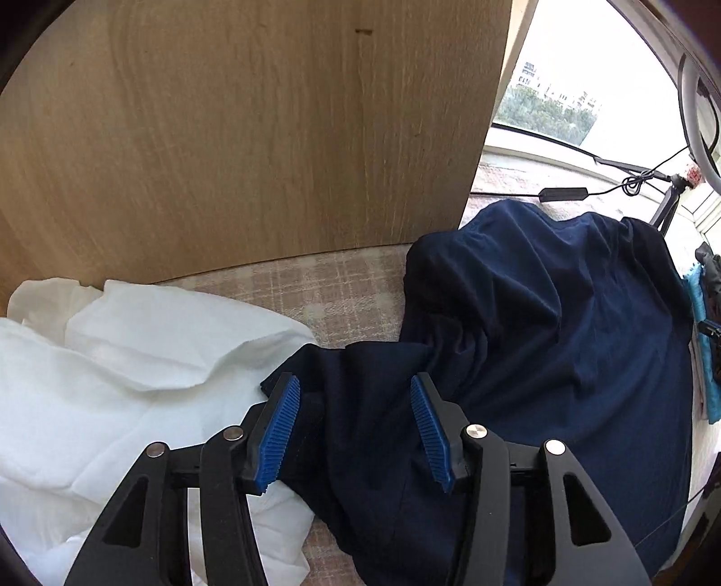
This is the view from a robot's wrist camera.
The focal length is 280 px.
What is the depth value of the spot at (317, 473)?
~5.4in.

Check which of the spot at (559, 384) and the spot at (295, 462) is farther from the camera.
The spot at (559, 384).

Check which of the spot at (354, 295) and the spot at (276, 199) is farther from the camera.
The spot at (354, 295).

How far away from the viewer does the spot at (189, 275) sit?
~7.9in.

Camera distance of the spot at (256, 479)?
~2.4in.

